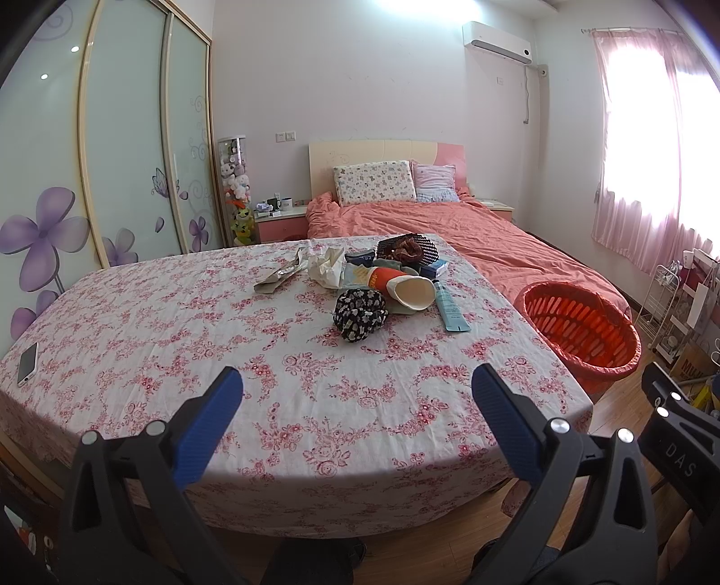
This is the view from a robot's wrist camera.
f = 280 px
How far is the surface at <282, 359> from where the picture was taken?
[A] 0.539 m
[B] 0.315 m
B

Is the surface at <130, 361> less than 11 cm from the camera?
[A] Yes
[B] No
B

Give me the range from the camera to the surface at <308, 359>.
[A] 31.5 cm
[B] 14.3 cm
A

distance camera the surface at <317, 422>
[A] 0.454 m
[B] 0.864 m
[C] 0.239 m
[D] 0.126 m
C

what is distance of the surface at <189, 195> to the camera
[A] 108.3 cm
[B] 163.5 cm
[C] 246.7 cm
B

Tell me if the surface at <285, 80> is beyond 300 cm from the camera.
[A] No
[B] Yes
A

